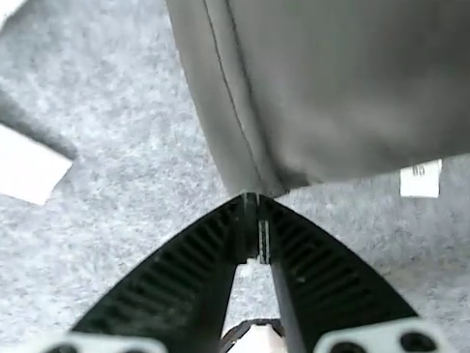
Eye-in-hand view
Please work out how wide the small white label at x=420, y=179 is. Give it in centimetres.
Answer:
~1.7 centimetres
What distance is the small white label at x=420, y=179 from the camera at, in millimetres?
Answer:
~187 millimetres
